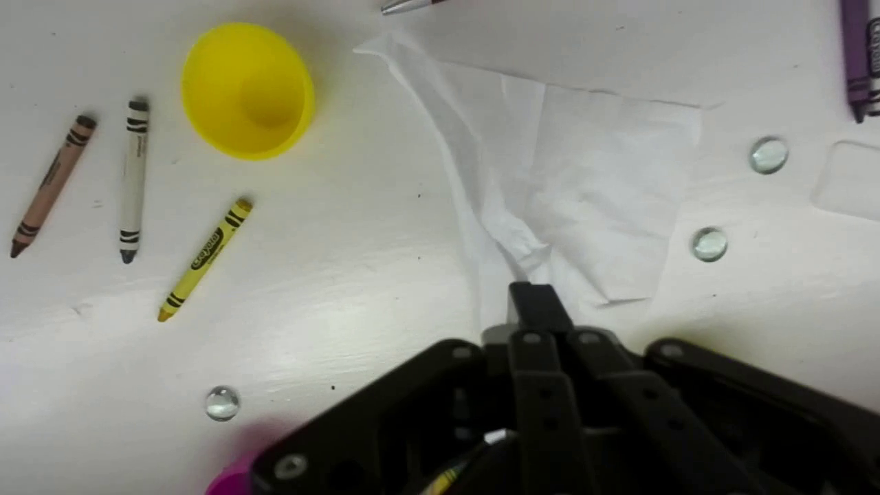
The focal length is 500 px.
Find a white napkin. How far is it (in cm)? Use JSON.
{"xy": [569, 159], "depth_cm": 27.1}
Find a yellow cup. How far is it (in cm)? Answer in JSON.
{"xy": [245, 83], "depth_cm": 25.8}
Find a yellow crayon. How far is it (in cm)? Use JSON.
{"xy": [239, 210], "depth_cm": 27.1}
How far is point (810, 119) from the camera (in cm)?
26.6
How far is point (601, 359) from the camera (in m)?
0.118
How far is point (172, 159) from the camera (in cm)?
27.1
